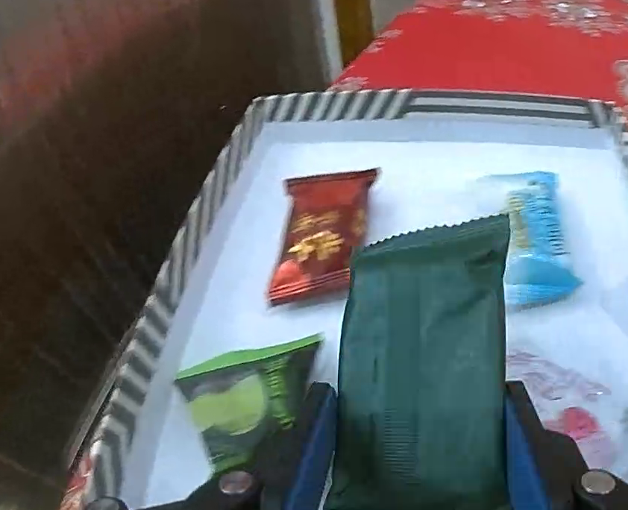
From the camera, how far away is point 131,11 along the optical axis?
39.0cm

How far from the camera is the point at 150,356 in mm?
183

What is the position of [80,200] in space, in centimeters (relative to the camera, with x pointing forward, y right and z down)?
(40.1, -22.9, -5.4)

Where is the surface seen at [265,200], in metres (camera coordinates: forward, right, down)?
(0.265, -0.028, -0.032)

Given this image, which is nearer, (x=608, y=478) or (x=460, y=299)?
(x=608, y=478)

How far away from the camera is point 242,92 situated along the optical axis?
0.591 metres

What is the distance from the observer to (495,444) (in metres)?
0.096

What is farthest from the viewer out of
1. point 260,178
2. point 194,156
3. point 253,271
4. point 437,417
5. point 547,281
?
point 194,156

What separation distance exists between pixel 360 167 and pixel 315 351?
0.131m

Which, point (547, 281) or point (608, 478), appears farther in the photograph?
point (547, 281)

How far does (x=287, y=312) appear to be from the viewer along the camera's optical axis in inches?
8.30

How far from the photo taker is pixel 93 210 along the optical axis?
41.9cm

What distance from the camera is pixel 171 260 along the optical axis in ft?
0.660

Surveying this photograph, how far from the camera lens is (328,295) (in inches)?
8.33

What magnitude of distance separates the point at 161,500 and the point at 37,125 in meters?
0.327

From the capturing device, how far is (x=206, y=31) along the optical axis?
0.497 meters

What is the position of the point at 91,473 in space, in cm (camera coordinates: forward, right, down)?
(14.0, -8.6, 7.6)

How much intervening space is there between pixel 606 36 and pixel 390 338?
446 mm

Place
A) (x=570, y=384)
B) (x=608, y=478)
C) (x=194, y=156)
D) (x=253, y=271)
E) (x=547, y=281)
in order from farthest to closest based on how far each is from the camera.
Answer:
(x=194, y=156), (x=253, y=271), (x=547, y=281), (x=570, y=384), (x=608, y=478)

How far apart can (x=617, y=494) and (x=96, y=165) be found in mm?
460

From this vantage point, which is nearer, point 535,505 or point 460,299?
point 535,505

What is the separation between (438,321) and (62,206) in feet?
1.268

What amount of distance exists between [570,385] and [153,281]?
472 mm
